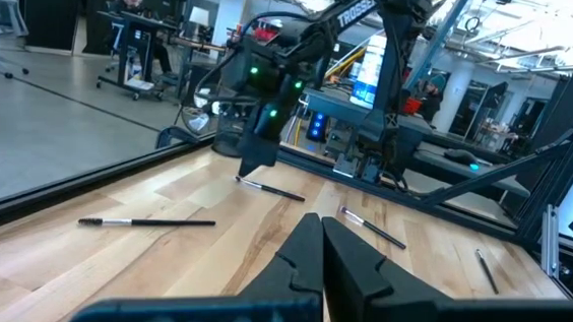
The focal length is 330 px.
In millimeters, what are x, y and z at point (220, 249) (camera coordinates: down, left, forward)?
(90, 66, 332)

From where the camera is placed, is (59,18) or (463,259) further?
(59,18)

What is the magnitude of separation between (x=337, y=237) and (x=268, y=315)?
5.4 cm

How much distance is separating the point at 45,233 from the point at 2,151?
1.951 m

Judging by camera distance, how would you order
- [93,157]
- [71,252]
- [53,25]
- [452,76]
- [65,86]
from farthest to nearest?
[53,25], [452,76], [65,86], [93,157], [71,252]

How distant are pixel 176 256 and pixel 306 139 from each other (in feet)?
1.462

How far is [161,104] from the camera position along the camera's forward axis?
9.841 ft

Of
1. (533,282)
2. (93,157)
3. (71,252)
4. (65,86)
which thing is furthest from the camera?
(65,86)

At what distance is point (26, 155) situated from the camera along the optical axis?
1784 millimetres

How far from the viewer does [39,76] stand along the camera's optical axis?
2818 millimetres

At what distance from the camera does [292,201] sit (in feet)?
1.483

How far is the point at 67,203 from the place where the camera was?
33.2 centimetres

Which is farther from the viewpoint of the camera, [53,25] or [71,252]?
[53,25]

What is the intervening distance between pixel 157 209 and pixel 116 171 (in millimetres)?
81

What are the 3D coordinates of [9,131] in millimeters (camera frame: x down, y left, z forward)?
(-172, 1620, 1954)

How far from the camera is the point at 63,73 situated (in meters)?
3.015

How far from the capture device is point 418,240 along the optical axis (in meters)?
0.447

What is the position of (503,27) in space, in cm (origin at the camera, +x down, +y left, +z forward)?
(-131.2, -214.0, 320.7)

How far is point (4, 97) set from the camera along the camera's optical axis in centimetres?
232.0

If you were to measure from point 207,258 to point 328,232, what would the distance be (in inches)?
9.84

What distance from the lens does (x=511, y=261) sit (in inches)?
18.21

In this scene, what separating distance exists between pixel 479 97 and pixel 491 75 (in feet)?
0.898
